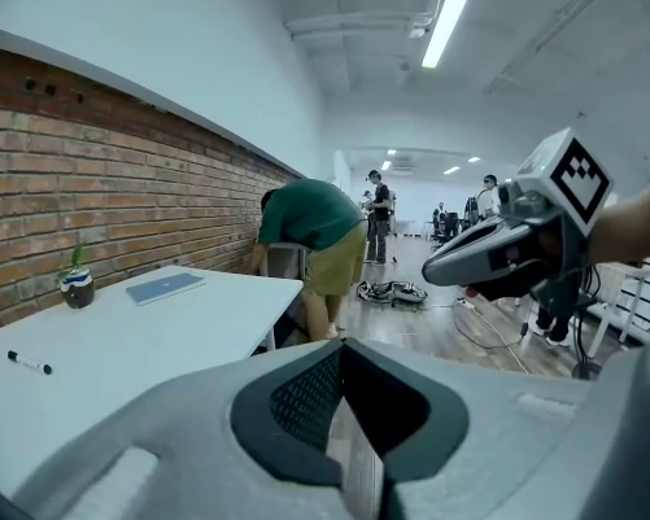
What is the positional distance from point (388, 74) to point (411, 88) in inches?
19.35

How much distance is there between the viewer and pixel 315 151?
8.656 ft

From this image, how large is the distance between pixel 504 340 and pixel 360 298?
1.52 metres

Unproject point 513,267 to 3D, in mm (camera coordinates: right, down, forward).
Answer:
(152, 10, 119)

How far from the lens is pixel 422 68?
1.84 meters

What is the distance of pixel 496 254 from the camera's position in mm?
122

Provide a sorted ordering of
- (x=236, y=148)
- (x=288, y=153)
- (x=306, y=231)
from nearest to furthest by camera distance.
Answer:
(x=306, y=231)
(x=236, y=148)
(x=288, y=153)

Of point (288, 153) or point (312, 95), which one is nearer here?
point (288, 153)

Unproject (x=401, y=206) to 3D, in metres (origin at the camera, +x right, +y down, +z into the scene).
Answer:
(1.821, -1.267, 4.336)

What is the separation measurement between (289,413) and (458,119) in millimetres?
3928

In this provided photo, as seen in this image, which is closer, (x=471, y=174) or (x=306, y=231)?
(x=306, y=231)

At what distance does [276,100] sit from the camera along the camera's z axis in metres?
1.36

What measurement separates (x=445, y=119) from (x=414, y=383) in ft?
12.45

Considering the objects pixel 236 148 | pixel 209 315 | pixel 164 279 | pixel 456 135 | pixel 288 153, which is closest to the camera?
pixel 209 315

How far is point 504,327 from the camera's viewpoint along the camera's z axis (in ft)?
4.68

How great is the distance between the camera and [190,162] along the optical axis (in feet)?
2.82

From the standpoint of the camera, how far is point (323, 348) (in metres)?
0.10

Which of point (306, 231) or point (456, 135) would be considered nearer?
point (306, 231)

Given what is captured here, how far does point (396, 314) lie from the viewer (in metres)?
1.88

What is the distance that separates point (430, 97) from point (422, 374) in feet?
12.67

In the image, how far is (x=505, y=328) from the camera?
1408 millimetres

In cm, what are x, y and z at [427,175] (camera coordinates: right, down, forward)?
(235.1, -194.1, 389.7)

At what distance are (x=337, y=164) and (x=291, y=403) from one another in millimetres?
3731
